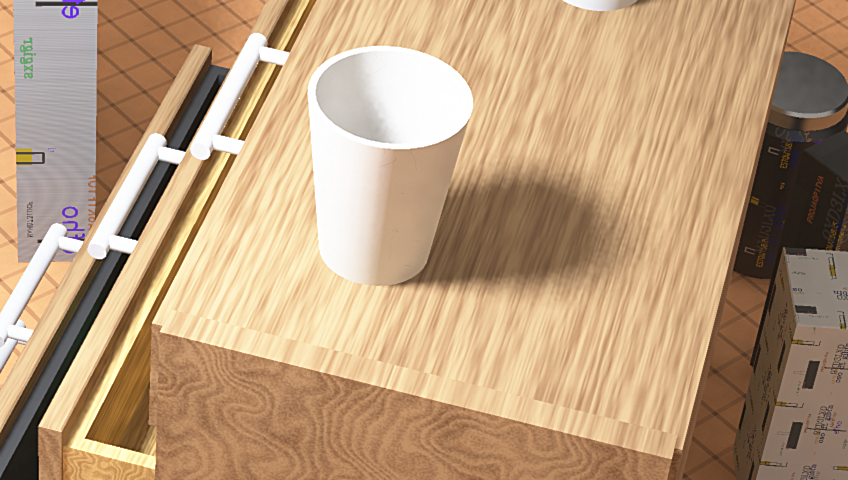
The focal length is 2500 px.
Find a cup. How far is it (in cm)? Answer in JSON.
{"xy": [383, 181], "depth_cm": 111.7}
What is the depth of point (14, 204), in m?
1.745
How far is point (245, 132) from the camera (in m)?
1.444
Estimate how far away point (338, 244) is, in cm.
115.8
